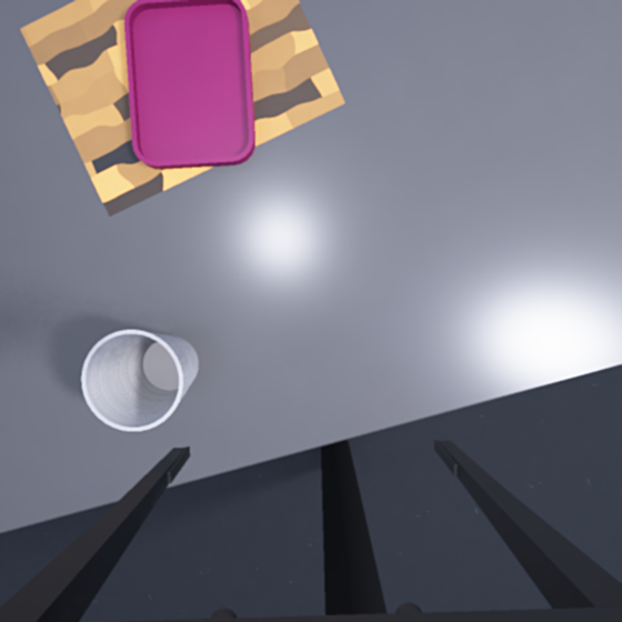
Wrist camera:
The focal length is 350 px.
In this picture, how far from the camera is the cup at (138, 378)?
0.353 m
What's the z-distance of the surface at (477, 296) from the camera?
0.359 m
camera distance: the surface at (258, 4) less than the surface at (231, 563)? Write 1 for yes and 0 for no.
1
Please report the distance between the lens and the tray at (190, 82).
0.353 m
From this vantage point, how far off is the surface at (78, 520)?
1.098 m
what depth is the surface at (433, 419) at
1.069 m
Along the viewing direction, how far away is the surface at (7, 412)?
0.372 m
